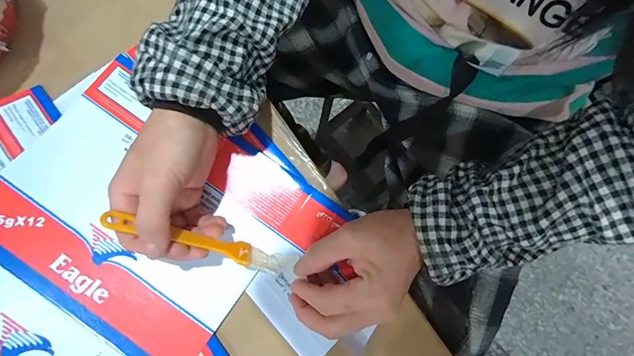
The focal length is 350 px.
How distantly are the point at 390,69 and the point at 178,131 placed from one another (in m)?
0.24

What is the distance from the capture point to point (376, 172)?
94.9 centimetres

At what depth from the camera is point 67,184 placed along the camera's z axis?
1.021 ft

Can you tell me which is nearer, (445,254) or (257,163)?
(445,254)

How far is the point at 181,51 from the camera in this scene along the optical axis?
0.25 m

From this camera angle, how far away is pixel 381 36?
38.8 cm

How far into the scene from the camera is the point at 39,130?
0.33m

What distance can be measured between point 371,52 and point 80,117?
307 millimetres

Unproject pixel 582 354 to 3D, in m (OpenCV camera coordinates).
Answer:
(0.773, 0.514, 1.022)

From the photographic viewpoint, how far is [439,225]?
10.32 inches

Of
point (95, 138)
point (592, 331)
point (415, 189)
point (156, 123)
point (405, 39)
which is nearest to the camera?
point (156, 123)

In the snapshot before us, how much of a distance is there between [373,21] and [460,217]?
0.795ft

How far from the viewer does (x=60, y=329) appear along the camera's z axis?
279mm

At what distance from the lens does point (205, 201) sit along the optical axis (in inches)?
12.73

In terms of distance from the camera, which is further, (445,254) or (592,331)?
(592,331)

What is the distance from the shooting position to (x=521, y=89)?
347 mm

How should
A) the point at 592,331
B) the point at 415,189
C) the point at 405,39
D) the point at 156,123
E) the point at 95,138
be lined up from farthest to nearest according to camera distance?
the point at 592,331 > the point at 405,39 > the point at 95,138 > the point at 415,189 > the point at 156,123

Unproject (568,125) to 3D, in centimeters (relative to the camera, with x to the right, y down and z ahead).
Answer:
(19.8, -4.2, 27.8)

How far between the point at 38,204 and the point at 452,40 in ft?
1.27

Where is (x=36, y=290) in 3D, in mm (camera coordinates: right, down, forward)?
(-228, 91, 285)

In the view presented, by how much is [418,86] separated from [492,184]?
161 millimetres

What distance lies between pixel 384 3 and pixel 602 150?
249 millimetres

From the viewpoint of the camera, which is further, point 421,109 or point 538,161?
point 421,109
